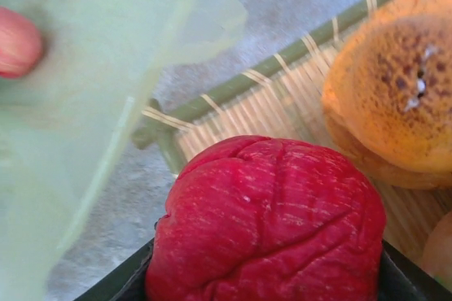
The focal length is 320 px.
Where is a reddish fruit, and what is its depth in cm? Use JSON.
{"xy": [14, 41], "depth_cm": 19.6}
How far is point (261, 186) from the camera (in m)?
0.076
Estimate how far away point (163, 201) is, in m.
0.169
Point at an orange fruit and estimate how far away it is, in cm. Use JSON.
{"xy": [419, 93], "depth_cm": 5.9}
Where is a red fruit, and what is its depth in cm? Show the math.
Location: (269, 235)
Edge pixels: (155, 232), (383, 232)
Apparent span = 383 - 155 = 228 px
Actual span ≈ 5.5 cm
Distance = focal length × actual span / apparent span = 320 × 5.5 / 228 = 7.7 cm
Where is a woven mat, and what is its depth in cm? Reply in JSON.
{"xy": [241, 112], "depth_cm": 14.9}
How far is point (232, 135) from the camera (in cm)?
14.8
